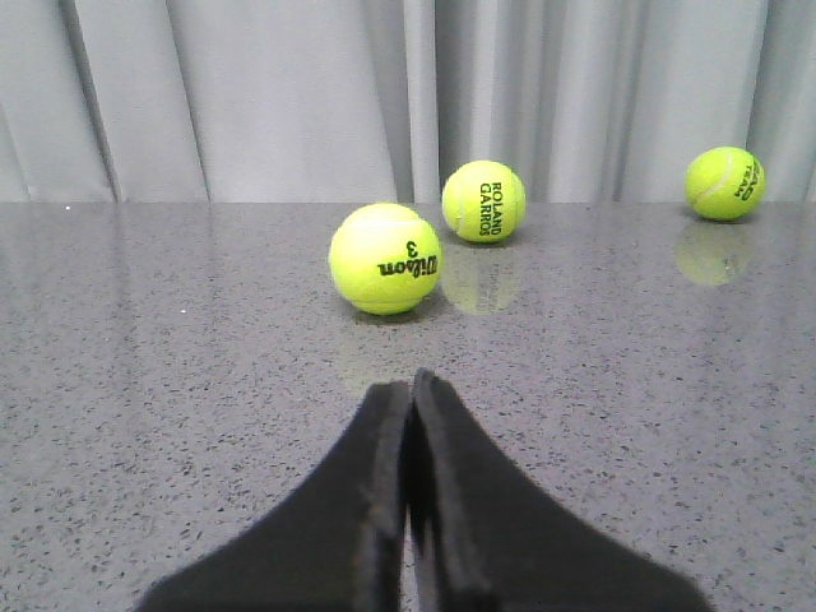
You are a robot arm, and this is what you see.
**Question:** How wide should I open the fingers to get around the Wilson tennis ball at (384, 251)?
**Answer:** 6.6 cm.

